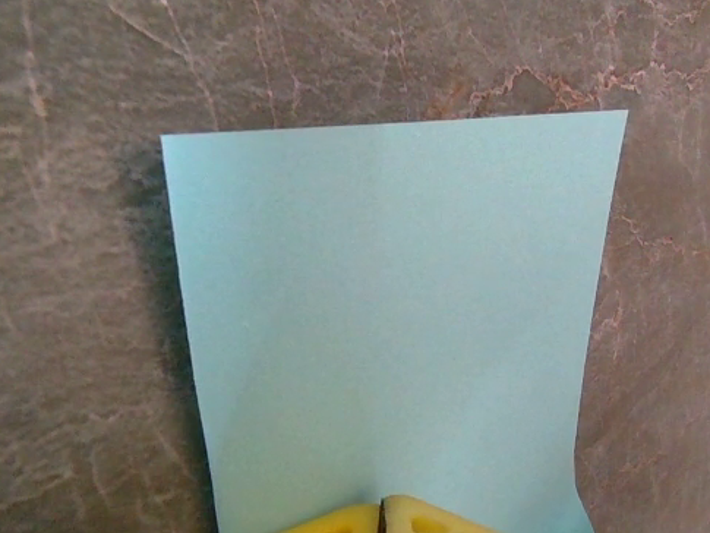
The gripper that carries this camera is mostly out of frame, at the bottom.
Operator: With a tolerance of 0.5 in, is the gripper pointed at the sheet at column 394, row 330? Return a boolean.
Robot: false
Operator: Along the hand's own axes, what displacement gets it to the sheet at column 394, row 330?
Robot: 0.1 in right, 1.1 in up, 0.7 in forward
